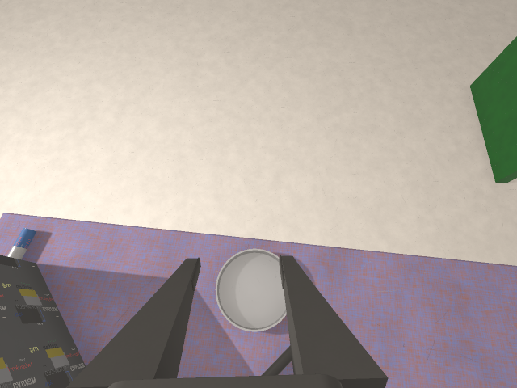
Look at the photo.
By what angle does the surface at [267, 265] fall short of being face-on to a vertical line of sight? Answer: 0 deg
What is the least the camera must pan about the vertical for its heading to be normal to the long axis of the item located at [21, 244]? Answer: 78 deg
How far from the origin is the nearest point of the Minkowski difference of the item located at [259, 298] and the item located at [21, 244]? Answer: 0.24 meters
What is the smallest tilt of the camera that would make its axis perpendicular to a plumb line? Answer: 67 deg
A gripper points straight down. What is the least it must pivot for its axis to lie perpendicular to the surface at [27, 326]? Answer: 90 deg
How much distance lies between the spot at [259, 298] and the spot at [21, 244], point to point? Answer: 0.30 meters
